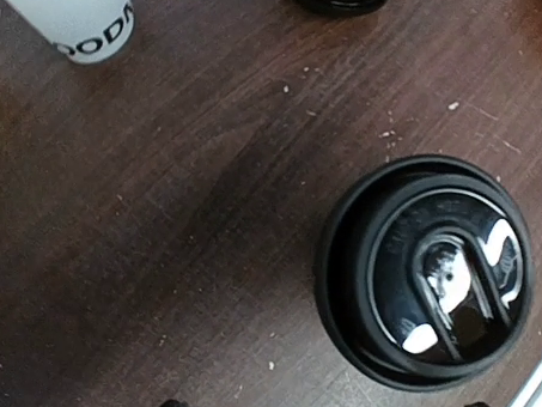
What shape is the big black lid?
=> Round
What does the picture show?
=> A glossy black lid sits on a dark brown wood-grain surface, with part of a white cup with black lettering at the top left and part of another black object at the top edge.
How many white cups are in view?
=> One
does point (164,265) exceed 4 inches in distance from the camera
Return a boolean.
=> true
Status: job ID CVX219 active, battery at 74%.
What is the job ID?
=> CVX219
